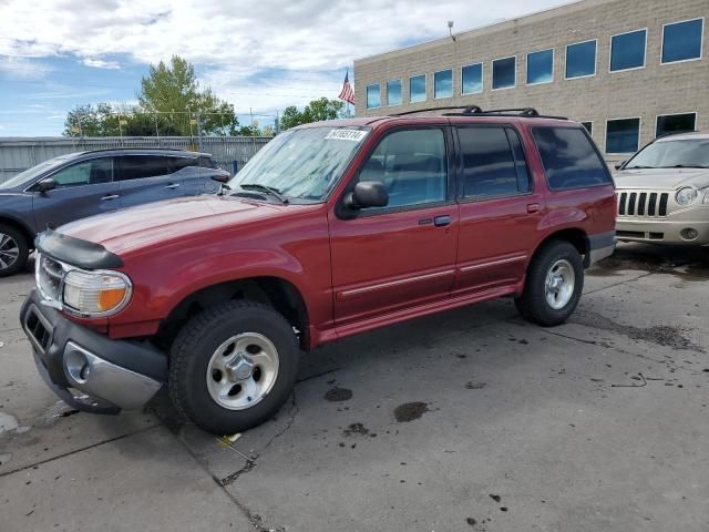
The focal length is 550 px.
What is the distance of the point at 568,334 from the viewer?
487cm

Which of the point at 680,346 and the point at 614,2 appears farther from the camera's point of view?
the point at 614,2

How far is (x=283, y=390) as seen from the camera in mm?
3295

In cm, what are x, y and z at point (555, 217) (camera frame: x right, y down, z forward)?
(173, -42, 472)

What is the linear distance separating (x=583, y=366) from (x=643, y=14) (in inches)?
926

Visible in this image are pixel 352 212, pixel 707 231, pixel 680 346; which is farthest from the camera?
pixel 707 231

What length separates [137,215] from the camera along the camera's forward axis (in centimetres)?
347

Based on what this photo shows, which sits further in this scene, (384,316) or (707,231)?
(707,231)

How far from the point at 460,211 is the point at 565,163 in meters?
1.47

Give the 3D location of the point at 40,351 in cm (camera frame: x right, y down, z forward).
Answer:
(-174, 48, 303)

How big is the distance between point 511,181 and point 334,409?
7.69 ft

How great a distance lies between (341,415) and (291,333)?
25.1 inches

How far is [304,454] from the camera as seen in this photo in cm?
300

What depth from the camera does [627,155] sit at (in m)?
23.5

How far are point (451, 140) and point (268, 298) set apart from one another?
181cm

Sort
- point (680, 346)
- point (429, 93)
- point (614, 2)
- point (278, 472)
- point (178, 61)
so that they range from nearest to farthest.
point (278, 472)
point (680, 346)
point (614, 2)
point (429, 93)
point (178, 61)

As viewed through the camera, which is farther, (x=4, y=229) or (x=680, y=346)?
(x=4, y=229)

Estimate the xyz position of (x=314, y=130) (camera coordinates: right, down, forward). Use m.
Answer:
(-0.31, -1.04, 4.19)

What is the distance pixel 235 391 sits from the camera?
10.6 ft

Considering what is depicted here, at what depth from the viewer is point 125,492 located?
2.70 meters

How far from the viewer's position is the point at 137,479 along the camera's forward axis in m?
2.81

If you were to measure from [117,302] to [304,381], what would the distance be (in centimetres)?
162

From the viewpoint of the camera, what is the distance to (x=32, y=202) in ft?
25.8
